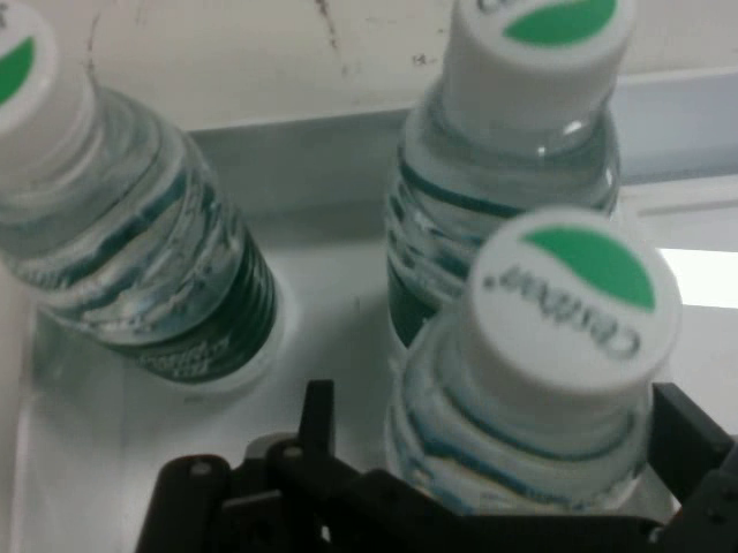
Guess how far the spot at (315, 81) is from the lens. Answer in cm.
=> About 34.8 cm.
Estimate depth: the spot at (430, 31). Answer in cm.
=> About 35.5 cm.
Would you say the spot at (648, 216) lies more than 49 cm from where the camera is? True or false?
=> False.
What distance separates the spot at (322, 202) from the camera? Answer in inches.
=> About 12.5 in.
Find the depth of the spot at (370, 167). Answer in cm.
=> About 29.0 cm.
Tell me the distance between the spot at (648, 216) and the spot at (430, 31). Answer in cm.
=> About 17.0 cm.
